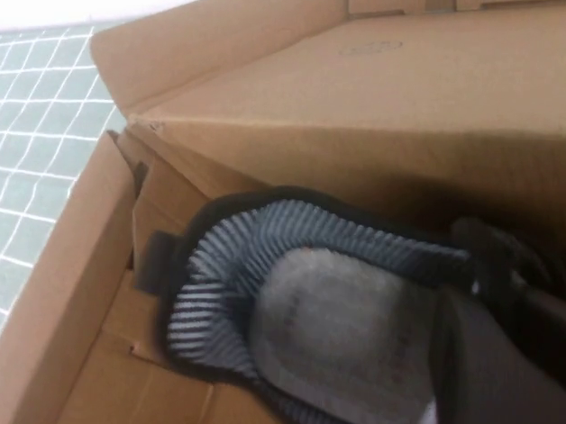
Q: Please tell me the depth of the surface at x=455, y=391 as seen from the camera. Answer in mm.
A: 77 mm
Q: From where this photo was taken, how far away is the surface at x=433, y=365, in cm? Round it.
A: 8 cm
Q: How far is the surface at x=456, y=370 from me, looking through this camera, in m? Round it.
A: 0.08 m
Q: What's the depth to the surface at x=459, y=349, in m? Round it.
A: 0.09 m
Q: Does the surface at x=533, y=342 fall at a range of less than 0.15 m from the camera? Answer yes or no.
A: Yes
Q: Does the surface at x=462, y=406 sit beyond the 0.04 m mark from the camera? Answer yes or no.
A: Yes
